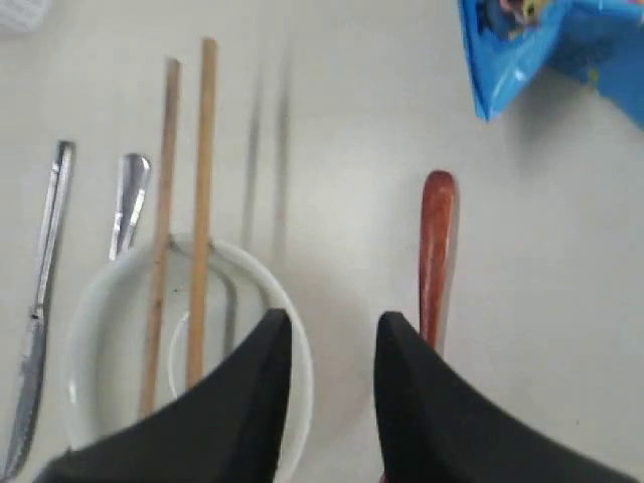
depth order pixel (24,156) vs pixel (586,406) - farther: pixel (24,156)
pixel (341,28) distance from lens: 27.3 centimeters
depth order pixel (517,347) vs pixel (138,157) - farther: pixel (138,157)
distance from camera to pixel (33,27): 33.3 centimeters
